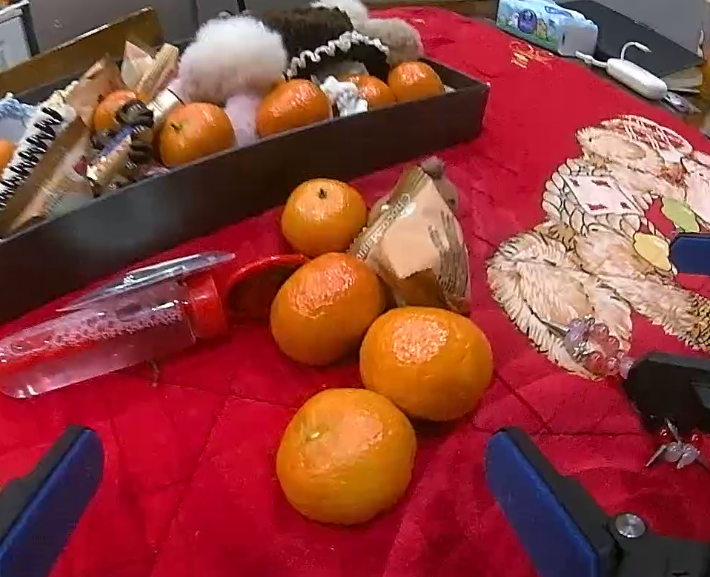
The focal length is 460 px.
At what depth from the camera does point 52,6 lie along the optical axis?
2.630 feet

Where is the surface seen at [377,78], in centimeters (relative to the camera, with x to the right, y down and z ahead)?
(1.9, -14.7, 29.5)

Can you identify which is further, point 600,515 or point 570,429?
point 570,429

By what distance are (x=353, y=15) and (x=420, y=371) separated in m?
0.274

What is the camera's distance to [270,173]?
216 mm

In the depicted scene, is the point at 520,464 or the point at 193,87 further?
the point at 193,87

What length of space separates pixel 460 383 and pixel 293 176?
5.58 inches

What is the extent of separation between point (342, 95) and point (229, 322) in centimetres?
15.2

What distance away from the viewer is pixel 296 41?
0.860ft

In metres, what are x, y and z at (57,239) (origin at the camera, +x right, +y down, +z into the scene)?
(-0.125, -0.022, 0.162)

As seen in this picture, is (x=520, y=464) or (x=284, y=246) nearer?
(x=520, y=464)

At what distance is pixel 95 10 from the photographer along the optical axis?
0.882m

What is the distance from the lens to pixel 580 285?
0.205 meters

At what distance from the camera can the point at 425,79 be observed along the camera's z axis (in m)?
0.271

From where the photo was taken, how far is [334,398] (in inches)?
5.06

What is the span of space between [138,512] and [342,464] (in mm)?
69

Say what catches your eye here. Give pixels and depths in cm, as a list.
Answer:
- tissue pack (545, 22): 55.6 cm
- paper-wrapped pyramid packet (422, 242): 15.8 cm
- red cap (207, 308): 15.7 cm
- dark tray (219, 198): 20.6 cm
- white charger (636, 76): 49.3 cm

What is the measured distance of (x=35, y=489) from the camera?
69 mm
